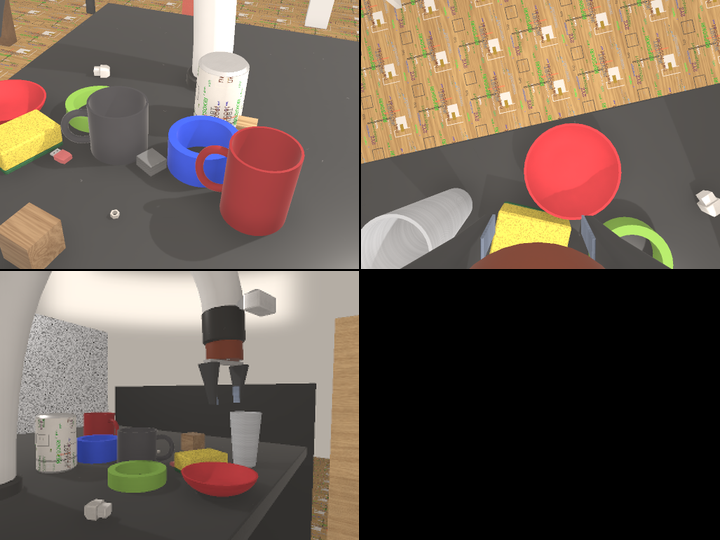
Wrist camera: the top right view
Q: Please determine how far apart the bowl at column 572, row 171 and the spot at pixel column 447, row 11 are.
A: ~136.8 cm
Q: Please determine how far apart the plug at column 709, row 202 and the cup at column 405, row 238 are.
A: ~36.5 cm
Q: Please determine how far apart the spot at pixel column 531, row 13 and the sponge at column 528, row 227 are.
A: ~126.5 cm
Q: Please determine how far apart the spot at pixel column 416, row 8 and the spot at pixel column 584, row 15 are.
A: ~102.6 cm
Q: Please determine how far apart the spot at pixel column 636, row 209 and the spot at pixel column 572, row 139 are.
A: ~13.1 cm
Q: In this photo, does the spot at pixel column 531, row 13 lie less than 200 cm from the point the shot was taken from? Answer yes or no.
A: Yes
